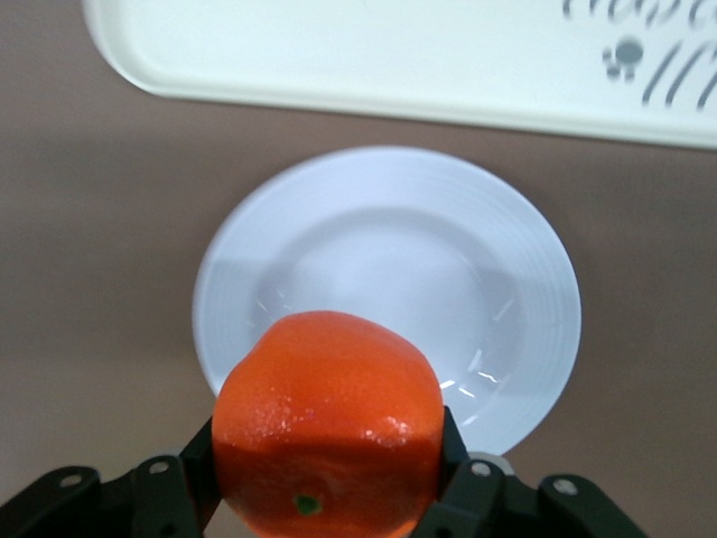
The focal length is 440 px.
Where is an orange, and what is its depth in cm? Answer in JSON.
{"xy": [327, 423], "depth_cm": 11.7}
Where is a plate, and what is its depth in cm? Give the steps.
Pixel: (409, 240)
Edges: (209, 245), (579, 330)
Span in pixels = √((579 − 209)² + (330 − 245)²) = 380 px
Physical span ≈ 21.0 cm
Depth = focal length × physical span ÷ span in pixels = 440 × 21.0 ÷ 380 = 24.3 cm
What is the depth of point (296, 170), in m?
0.219
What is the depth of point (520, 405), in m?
0.266
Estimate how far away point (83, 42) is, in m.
0.228
